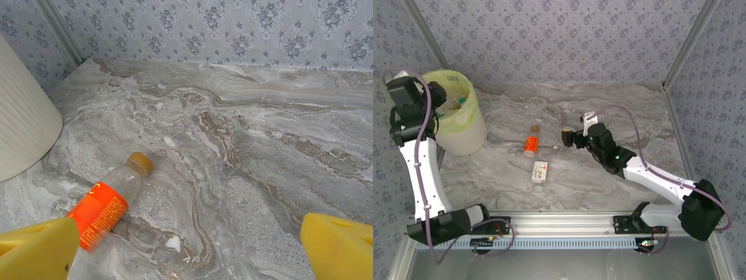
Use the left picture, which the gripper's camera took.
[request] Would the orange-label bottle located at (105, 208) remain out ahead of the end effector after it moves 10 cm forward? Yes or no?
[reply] Yes.
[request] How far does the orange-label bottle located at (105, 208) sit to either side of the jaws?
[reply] My estimate is 4.2 in to the left.
